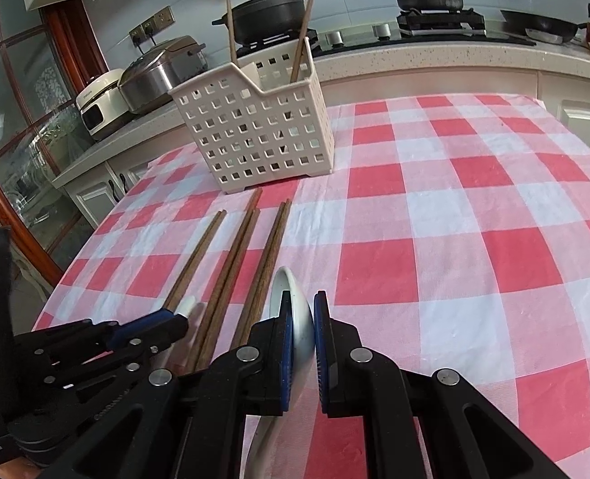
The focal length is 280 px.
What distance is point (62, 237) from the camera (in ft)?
3.209

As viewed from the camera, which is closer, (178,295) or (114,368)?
(114,368)

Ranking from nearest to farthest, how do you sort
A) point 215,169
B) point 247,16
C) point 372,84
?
1. point 215,169
2. point 372,84
3. point 247,16

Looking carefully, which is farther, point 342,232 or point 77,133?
point 77,133

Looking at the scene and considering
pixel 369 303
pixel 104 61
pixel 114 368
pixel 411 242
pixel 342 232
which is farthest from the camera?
pixel 104 61

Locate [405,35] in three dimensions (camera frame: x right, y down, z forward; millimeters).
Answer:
(262, -488, 497)

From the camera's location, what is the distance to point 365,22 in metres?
0.760

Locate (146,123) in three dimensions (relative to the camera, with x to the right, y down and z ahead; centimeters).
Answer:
(-36.4, -28.0, 56.7)

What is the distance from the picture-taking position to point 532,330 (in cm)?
11.6

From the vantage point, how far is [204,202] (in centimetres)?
34.8

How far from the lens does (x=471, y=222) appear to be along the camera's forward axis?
19.1 cm

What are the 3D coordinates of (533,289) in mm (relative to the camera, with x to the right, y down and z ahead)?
(158, 34, 133)

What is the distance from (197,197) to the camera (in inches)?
14.43

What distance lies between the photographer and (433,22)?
455 millimetres

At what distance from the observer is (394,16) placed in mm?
716

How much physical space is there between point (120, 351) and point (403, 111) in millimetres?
454

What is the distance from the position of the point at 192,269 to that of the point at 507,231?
0.912ft

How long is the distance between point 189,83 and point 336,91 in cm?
30.4

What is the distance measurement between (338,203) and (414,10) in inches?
23.95

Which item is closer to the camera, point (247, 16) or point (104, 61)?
point (247, 16)

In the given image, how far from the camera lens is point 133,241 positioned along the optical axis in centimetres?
34.3

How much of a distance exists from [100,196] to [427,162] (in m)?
1.002

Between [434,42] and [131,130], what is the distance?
72.5 centimetres
